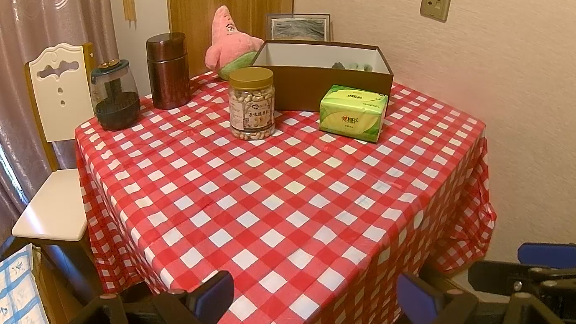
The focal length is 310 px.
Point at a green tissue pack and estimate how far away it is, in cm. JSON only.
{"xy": [352, 113], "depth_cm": 62.9}
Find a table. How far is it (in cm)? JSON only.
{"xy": [282, 203], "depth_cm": 51.6}
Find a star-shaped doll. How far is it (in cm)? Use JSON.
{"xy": [229, 42], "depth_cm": 81.0}
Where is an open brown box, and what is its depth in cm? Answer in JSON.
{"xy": [324, 74], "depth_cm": 68.0}
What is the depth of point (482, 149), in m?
0.809
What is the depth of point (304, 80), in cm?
69.2
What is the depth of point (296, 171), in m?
0.584
